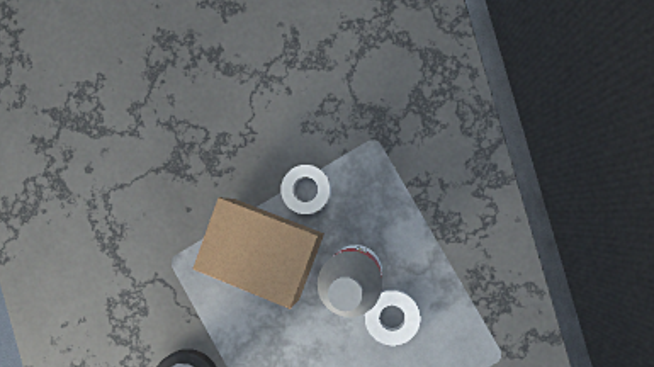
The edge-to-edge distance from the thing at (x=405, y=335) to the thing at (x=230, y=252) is 84 mm.
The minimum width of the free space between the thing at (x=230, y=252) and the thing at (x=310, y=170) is 13 mm.
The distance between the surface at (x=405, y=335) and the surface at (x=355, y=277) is 194 mm.
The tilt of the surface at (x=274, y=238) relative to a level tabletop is 0 deg.
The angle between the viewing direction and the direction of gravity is 7 deg.
